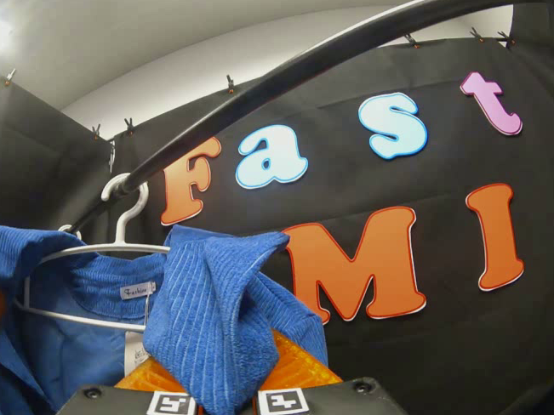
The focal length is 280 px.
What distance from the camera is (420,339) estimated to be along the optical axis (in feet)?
1.87

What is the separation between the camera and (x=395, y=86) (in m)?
0.81

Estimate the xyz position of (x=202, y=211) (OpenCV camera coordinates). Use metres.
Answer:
(-0.250, 0.016, 0.897)

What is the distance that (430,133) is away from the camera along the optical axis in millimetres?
719

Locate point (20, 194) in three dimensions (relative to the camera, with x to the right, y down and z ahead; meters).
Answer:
(-0.865, -0.044, 0.622)

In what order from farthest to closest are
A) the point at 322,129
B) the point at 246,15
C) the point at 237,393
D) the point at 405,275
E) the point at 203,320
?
the point at 246,15, the point at 322,129, the point at 405,275, the point at 203,320, the point at 237,393

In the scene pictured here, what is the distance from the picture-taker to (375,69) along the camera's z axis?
0.86m

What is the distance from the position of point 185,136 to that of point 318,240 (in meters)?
0.59

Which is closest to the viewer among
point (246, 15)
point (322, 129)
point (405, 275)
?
point (405, 275)

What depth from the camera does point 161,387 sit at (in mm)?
71

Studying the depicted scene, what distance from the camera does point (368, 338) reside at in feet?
2.03

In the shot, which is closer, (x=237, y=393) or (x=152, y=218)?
(x=237, y=393)

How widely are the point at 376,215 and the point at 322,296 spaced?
280mm

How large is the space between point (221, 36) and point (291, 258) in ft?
6.39

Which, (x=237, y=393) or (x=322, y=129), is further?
(x=322, y=129)

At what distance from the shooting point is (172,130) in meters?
1.00

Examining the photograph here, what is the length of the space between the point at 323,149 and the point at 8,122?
47.33 inches

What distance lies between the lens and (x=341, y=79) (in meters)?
0.90

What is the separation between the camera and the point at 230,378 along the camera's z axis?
0.250ft

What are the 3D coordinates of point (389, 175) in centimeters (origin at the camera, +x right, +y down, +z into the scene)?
(32.6, -9.8, 73.1)

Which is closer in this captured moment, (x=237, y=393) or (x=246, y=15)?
(x=237, y=393)

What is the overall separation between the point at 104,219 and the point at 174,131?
1.621 ft

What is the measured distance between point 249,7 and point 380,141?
167.7cm
